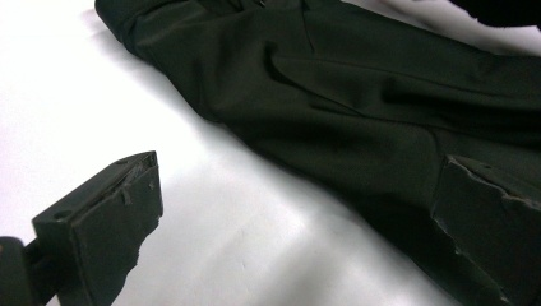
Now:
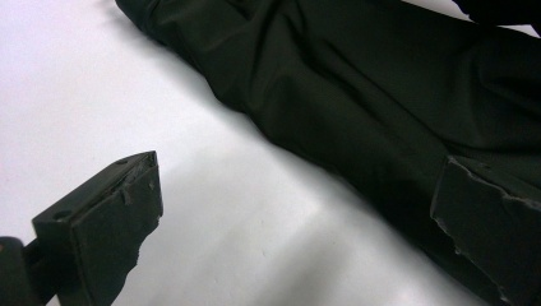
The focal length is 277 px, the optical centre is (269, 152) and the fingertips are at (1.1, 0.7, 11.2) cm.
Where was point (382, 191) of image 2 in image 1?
[367, 201]
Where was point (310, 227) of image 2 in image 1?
[297, 238]
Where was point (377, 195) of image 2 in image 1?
[363, 205]
